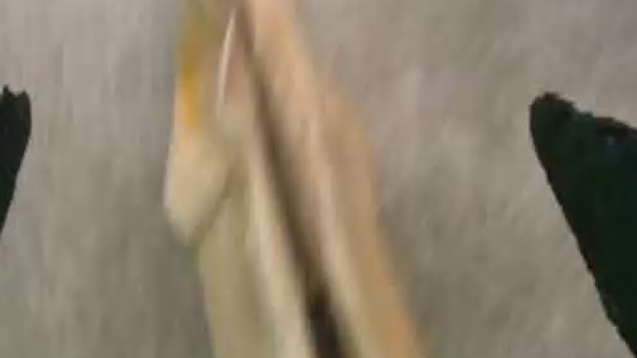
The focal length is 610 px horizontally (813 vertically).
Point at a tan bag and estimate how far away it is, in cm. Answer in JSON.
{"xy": [295, 266], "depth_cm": 17.7}
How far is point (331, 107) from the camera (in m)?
0.213
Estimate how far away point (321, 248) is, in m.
0.180
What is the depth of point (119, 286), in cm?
21.2
